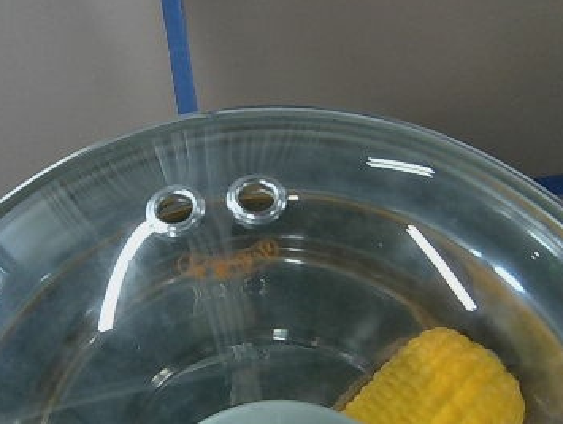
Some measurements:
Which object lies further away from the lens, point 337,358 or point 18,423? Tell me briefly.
Ranking point 337,358 and point 18,423 by depth, the farther comes out as point 337,358.
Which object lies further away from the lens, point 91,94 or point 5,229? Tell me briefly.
Ranking point 91,94 and point 5,229 by depth, the farther comes out as point 91,94.
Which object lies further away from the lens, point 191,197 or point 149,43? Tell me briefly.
Ranking point 191,197 and point 149,43 by depth, the farther comes out as point 149,43.
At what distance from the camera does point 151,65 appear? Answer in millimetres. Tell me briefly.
Looking through the camera, point 151,65 is about 374 mm away.
